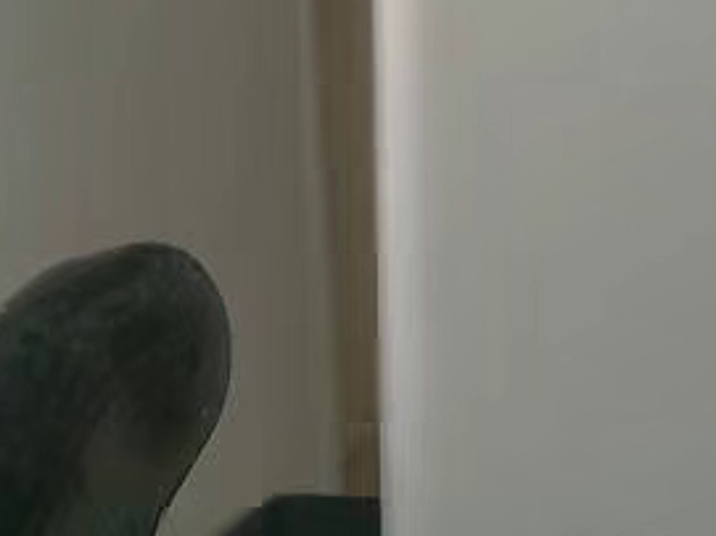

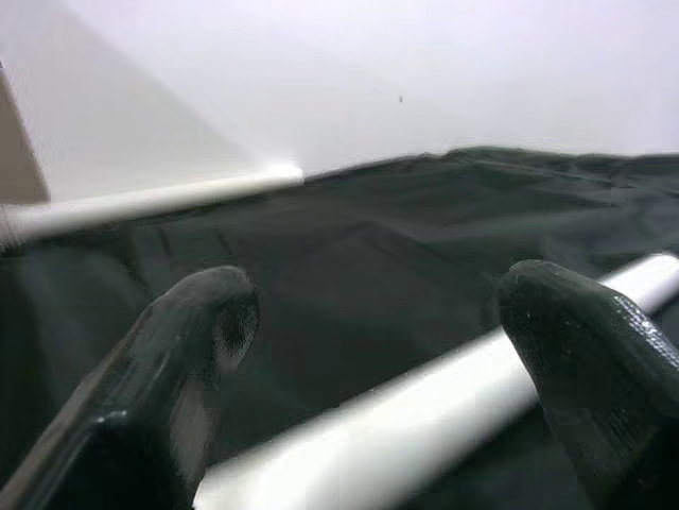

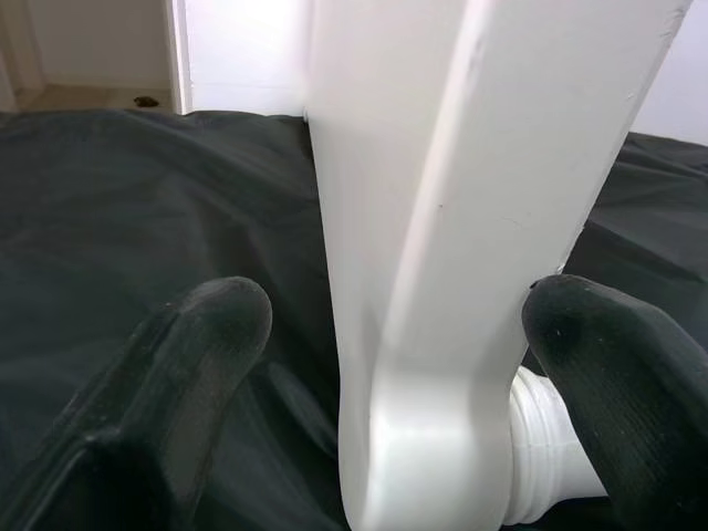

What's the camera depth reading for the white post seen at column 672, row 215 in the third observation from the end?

around 6.2 centimeters

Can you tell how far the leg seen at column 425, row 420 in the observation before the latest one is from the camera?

around 17.2 centimeters

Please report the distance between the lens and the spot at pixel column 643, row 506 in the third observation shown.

around 6.2 centimeters

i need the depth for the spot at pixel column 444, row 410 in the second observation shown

around 17.8 centimeters

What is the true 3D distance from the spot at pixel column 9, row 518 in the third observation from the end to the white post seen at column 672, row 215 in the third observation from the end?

around 4.1 centimeters

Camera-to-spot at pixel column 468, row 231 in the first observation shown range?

around 6.4 centimeters

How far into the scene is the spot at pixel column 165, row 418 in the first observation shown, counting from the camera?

around 8.6 centimeters

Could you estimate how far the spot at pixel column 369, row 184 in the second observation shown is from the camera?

around 69.7 centimeters

